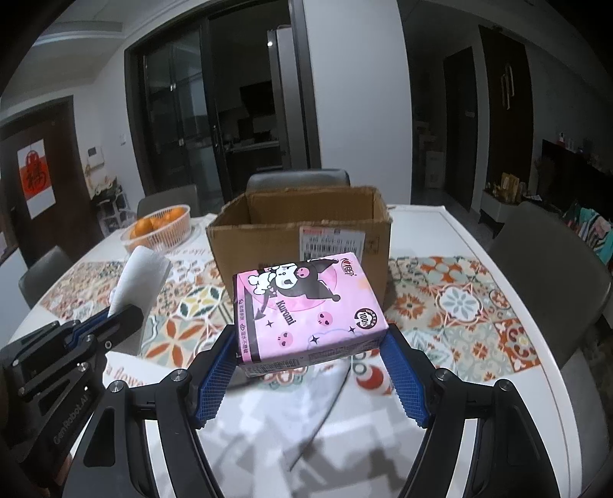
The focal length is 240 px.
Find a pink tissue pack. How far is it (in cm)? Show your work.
Position in the image: (303, 313)
Endpoints: (236, 326), (376, 299)
Apparent span = √((376 − 236)² + (326 − 299)²) = 143 px
Real span ≈ 6.6 cm
Distance = focal length × real span ÷ apparent span = 240 × 6.6 ÷ 143 = 11.1 cm
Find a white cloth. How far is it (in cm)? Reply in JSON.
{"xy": [145, 272], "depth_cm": 13.1}
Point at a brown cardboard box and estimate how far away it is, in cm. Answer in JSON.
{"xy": [254, 232], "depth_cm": 27.4}
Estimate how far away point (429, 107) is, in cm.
260.2
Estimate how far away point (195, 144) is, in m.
1.516
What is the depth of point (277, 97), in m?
1.387
